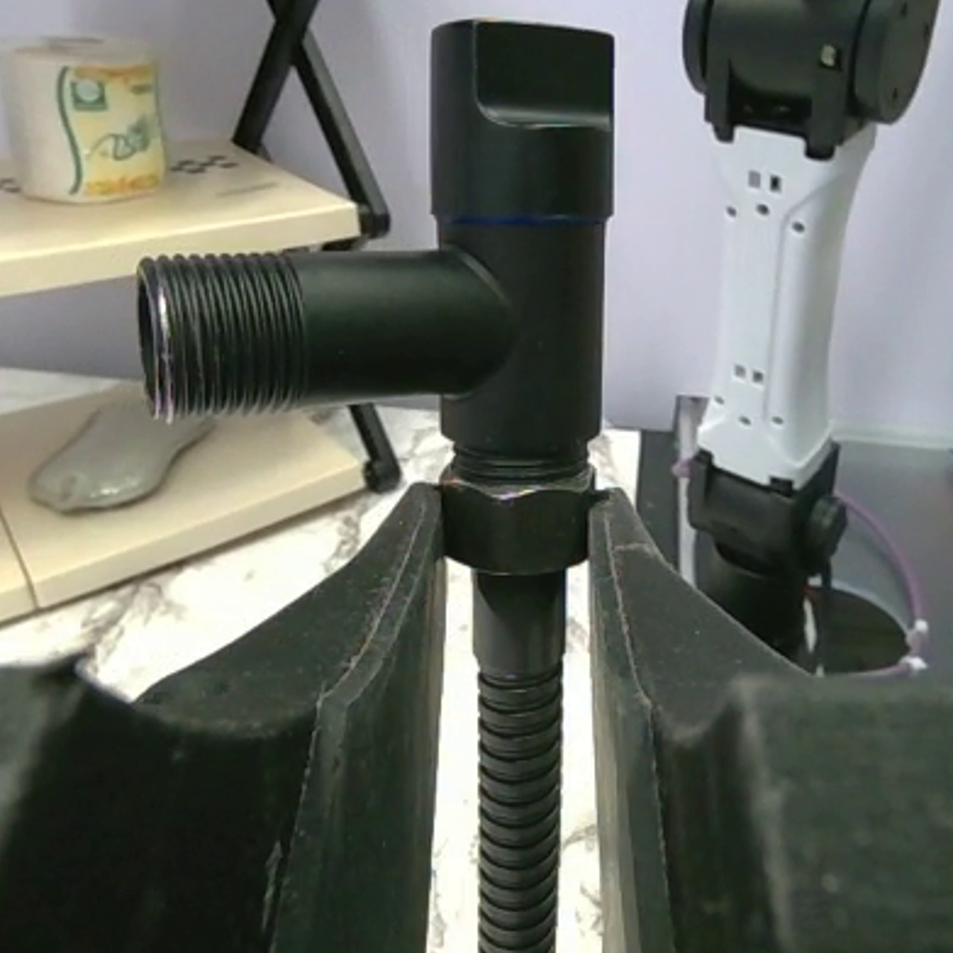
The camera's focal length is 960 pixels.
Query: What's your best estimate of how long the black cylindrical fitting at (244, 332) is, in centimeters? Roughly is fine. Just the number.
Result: 5
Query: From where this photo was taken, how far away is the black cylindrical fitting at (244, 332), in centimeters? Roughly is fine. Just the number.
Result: 12
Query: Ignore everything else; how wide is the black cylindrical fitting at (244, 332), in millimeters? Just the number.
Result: 20
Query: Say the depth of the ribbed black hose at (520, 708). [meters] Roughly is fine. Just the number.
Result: 0.15
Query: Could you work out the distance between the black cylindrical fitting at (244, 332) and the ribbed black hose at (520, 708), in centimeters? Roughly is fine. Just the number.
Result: 7
